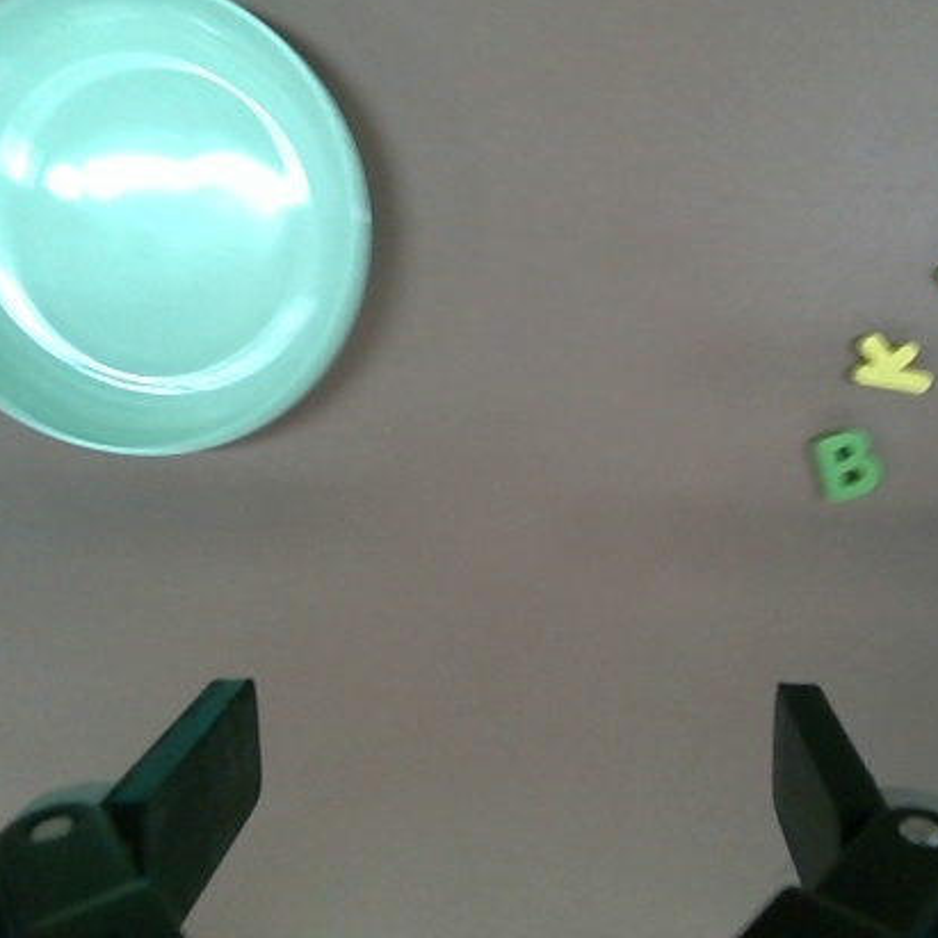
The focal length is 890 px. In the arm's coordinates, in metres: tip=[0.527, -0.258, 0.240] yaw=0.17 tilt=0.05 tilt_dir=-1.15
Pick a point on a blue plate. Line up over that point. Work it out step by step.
Blue plate: pixel (124, 213)
Going straight down, the gripper lands at: (542, 461)
Error right in the image ≈ -0.180 m
Error up in the image ≈ 0.116 m
Image right, in the arm's axes = (cos(yaw), sin(yaw)) = (cos(0.17), sin(0.17)) = (0.986, 0.169)
Image up, in the arm's axes = (-sin(yaw), cos(yaw)) = (-0.169, 0.986)
Move = error right * image right + error up * image up = -0.180 * (0.986, 0.169) + 0.116 * (-0.169, 0.986) = (-0.197, 0.084) m
Target = tip + move = (0.527, -0.258) + (-0.197, 0.084) = (0.330, -0.174) m
Distance to move = sqrt((-0.197)^2 + 0.084^2) = 0.214 m
Lined up to begin with (within 0.02 m)? 0.214 >= 0.02, so no
